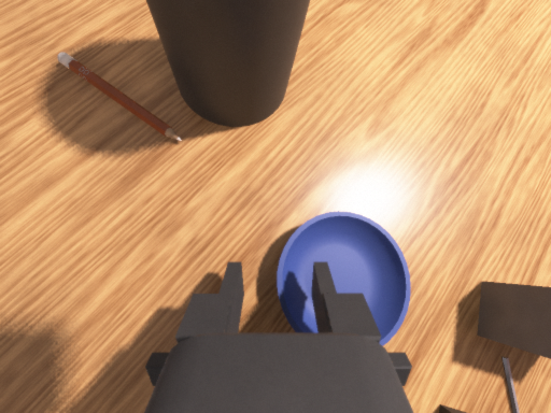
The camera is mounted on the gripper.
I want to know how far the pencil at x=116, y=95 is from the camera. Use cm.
15.4

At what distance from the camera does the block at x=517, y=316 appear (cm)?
14.2

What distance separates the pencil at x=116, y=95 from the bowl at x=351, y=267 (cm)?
18.7

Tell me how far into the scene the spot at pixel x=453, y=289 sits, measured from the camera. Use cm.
16.4

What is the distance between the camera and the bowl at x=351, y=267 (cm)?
15.4

